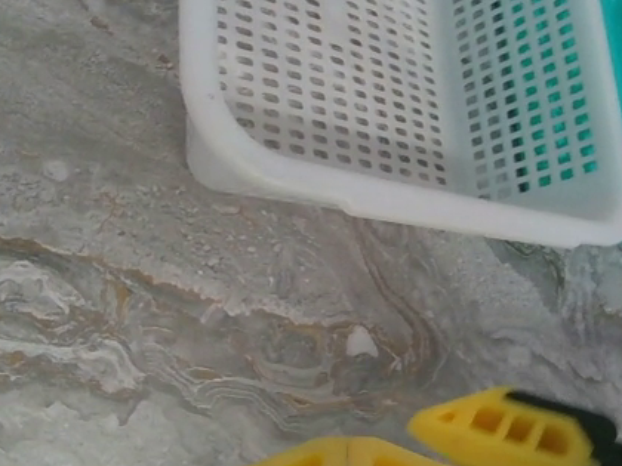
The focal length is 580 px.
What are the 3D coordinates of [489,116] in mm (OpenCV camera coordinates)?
(121, -79, 391)

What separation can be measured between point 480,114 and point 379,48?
0.082m

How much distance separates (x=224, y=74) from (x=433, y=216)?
0.151 meters

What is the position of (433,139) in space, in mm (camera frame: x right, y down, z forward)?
(83, -63, 395)

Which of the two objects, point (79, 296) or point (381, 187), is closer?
point (381, 187)

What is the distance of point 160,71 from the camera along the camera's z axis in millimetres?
308

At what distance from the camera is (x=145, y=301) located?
27.0 cm

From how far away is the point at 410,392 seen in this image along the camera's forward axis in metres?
0.334

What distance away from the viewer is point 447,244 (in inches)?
15.09

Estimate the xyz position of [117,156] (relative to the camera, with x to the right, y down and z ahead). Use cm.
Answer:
(-9.2, -3.7, 28.3)

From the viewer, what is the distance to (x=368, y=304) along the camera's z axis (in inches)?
13.22

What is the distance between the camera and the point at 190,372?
0.272 metres

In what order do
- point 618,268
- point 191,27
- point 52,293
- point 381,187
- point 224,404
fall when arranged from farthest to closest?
point 618,268 → point 224,404 → point 52,293 → point 381,187 → point 191,27

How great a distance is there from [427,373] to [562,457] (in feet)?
0.523

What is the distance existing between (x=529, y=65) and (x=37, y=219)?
31.1cm

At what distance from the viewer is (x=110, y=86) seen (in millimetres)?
291

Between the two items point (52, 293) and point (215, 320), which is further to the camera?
point (215, 320)

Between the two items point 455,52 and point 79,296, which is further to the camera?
point 455,52

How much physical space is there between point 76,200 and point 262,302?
102mm

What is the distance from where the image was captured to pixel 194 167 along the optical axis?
0.933 ft

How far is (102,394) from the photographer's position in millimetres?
250

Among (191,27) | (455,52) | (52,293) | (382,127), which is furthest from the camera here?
(455,52)

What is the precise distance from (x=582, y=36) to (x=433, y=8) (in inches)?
4.70
